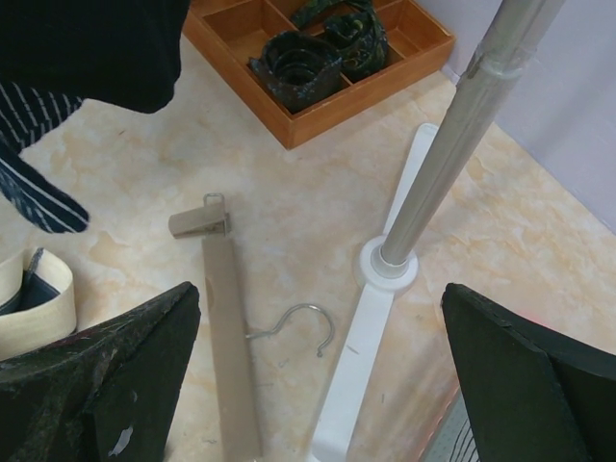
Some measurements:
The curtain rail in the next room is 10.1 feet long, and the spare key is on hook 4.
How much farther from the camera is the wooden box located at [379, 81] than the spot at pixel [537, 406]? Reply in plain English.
Close to 390 millimeters.

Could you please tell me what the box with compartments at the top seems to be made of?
Brown wood

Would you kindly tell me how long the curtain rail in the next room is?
The curtain rail in the next room is 10.1 feet long.

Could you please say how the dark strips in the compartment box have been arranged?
Rolled up in coils

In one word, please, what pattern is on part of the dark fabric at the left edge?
Striped

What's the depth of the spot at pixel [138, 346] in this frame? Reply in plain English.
It's about 102 millimeters away.

